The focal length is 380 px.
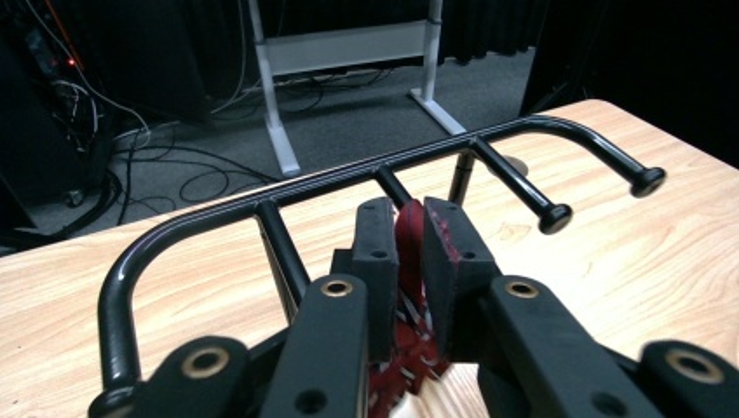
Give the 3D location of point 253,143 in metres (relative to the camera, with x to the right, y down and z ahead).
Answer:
(-0.495, -0.281, 1.610)

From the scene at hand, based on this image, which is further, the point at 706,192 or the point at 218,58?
the point at 218,58

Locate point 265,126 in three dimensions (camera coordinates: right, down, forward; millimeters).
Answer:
(-470, -377, 1708)

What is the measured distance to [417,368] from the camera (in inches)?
5.42

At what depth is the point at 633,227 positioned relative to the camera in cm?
38.1

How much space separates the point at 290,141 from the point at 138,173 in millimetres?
597

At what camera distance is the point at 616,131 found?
1.672 feet

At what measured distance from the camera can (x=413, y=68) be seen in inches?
83.34

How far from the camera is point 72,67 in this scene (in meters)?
1.459

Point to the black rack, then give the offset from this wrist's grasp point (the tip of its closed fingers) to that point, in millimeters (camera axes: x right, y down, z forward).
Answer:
(262,197), offset (-47, -12, 17)

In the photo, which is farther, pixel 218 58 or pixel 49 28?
pixel 218 58

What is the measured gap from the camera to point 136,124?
165.6 cm

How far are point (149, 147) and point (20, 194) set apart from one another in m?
0.476

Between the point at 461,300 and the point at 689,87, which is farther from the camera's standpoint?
the point at 689,87

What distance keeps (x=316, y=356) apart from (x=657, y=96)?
139.0 cm

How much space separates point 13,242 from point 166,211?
1.323 feet

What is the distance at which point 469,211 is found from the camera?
15.64 inches

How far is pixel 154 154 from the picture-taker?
61.27 inches
